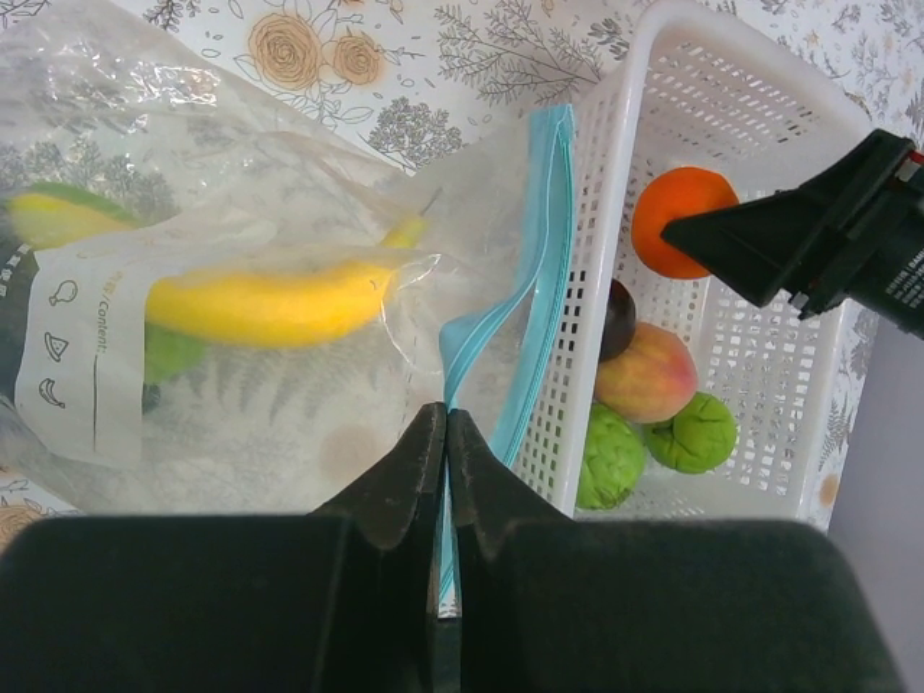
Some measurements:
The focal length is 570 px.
An arrow drawn on the photo from the round orange at x=687, y=191 to the yellow toy banana at x=246, y=309 points which way horizontally, right or left?
Left.
To turn away from the yellow toy banana at x=246, y=309, should the wrist camera pan left or right?
Right.
Starting a slow upward pan at the bottom of the picture, which would a viewer see before the other: the yellow toy banana at x=246, y=309 or the round orange at x=687, y=191?
The yellow toy banana.
If objects were handed over in order from the top of the image to the bottom, which of the round orange at x=687, y=191 or the yellow toy banana at x=246, y=309 would be handed over last?
The yellow toy banana.
A rangefinder aimed at the round orange at x=687, y=191 accidentally measured the yellow toy banana at x=246, y=309 instead. Is the resulting reading for the round orange at x=687, y=191 too low or too high?
Too low.
